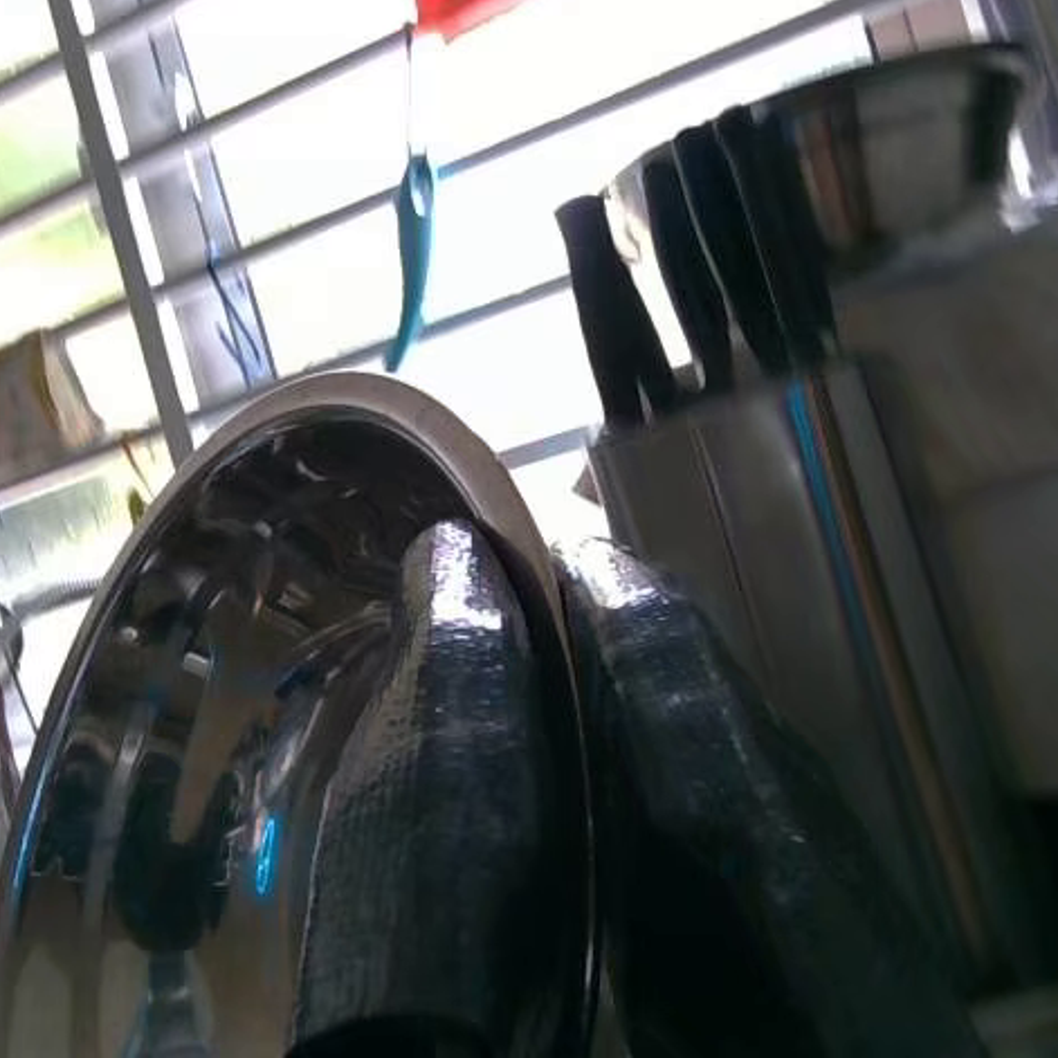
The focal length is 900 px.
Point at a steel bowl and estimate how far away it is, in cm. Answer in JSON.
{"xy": [897, 142], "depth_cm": 39.1}
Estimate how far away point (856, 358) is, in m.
0.306
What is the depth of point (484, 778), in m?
0.061
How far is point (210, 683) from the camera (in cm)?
19.6
